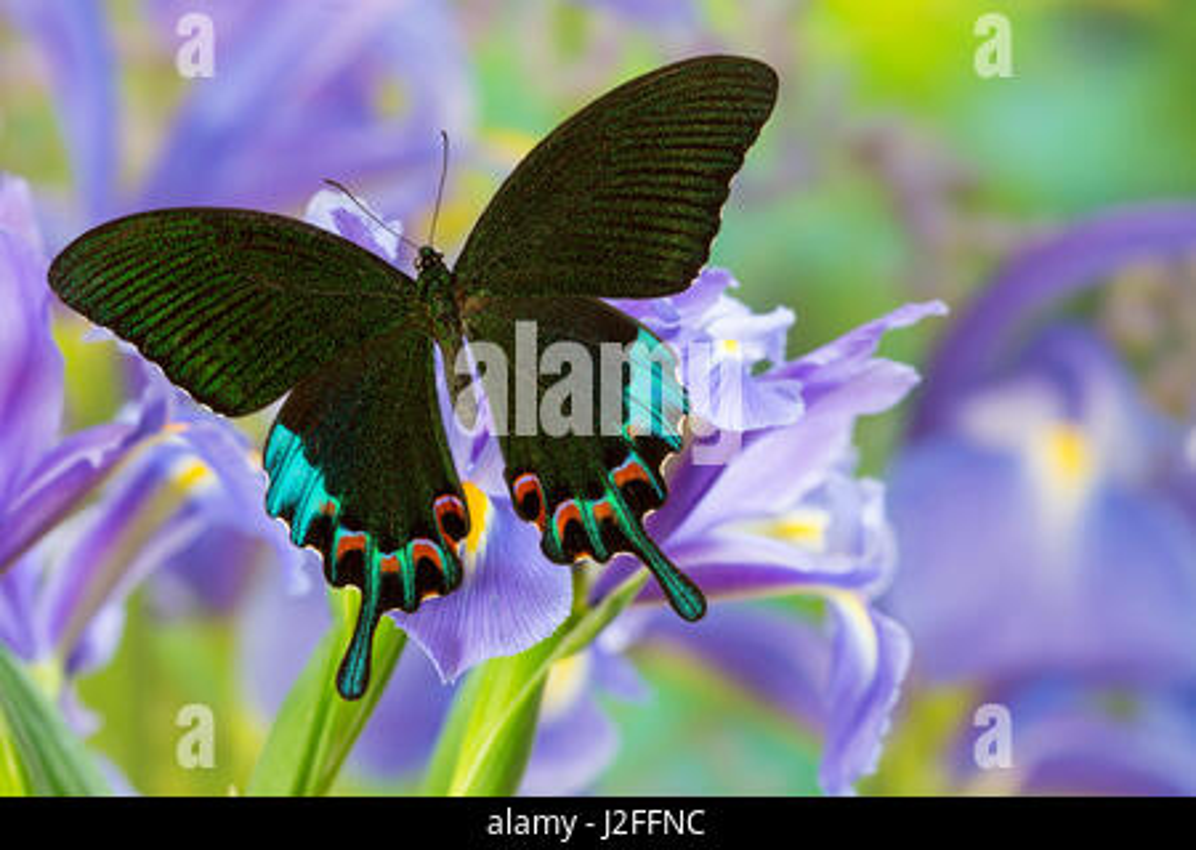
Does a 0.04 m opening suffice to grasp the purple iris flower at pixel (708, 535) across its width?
no
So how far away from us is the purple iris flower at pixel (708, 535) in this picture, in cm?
roughly 34.6 cm
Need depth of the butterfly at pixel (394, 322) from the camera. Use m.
roughly 0.346 m
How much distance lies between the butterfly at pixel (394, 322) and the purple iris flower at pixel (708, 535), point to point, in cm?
roughly 5.5 cm
